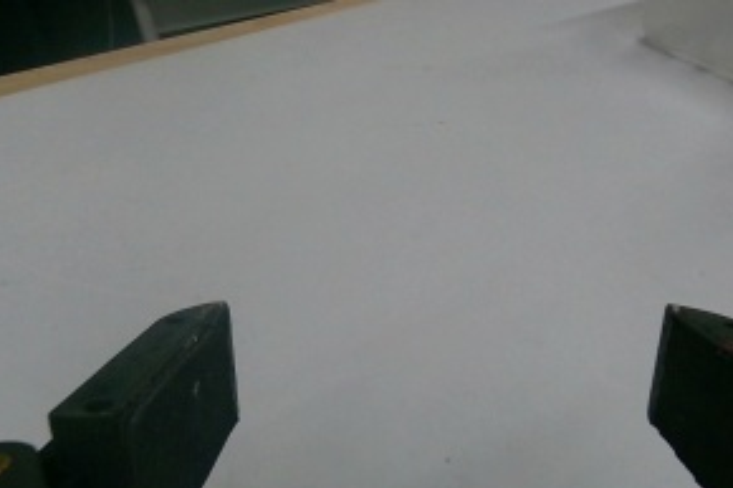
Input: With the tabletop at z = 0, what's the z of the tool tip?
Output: Approx. 66 mm.
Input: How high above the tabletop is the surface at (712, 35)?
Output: Approx. 22 mm.
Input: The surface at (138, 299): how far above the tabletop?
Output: Approx. 0 mm.
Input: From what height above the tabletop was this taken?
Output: Approx. 154 mm.
